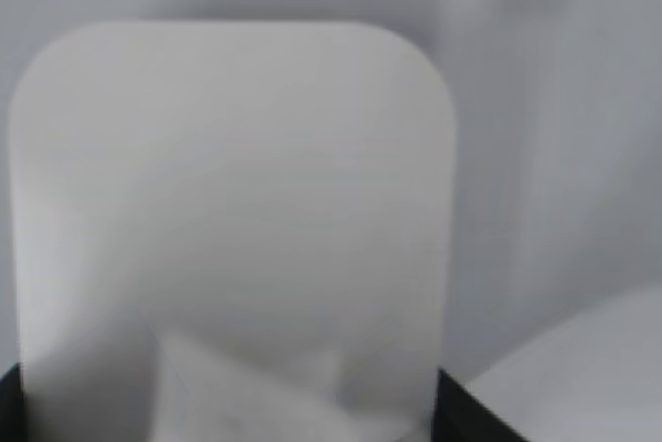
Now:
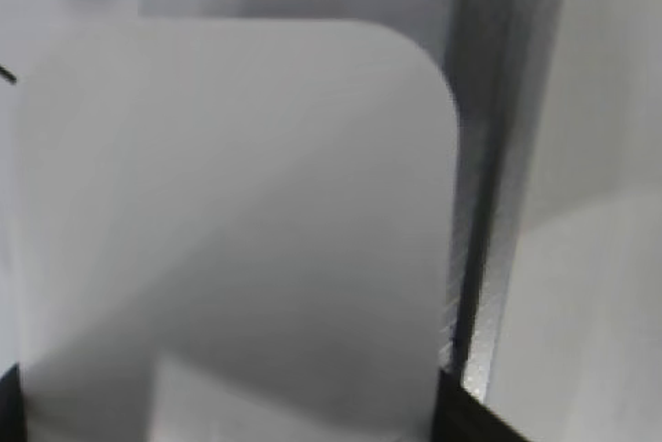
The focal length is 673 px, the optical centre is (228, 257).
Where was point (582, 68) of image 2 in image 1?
out of view
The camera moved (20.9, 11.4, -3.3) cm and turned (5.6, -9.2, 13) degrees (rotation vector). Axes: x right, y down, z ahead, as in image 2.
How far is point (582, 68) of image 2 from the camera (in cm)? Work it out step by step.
Same point in image 1: out of view, so can't triangulate
Estimated depth ≈ 12.8 cm
